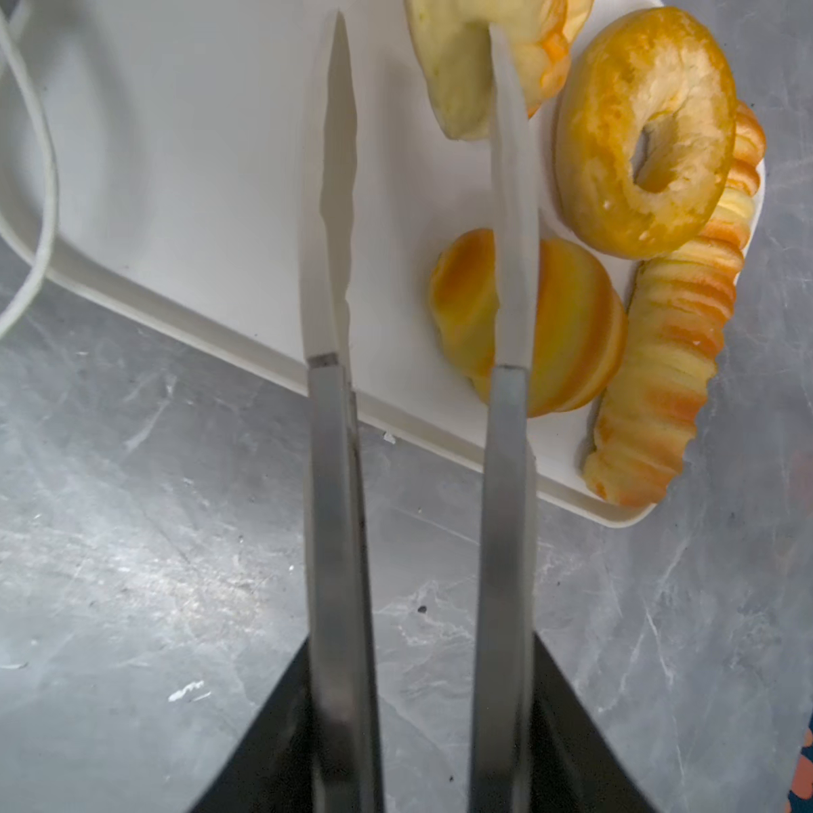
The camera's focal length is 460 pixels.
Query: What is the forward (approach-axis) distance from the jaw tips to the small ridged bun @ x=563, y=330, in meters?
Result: Approx. 0.092 meters
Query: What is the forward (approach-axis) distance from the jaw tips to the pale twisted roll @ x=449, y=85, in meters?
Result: Approx. 0.085 meters
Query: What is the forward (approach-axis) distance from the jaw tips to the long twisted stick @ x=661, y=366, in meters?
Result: Approx. 0.136 meters
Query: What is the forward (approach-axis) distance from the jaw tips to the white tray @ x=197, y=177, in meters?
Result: Approx. 0.102 meters
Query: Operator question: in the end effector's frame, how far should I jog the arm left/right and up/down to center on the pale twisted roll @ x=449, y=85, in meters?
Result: 0.010 meters to the right, then 0.102 meters up
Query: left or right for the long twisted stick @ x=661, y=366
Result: Right
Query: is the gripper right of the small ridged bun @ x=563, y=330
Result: No
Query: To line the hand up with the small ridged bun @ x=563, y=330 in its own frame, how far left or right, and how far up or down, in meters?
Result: 0.053 meters to the right, then 0.033 meters up
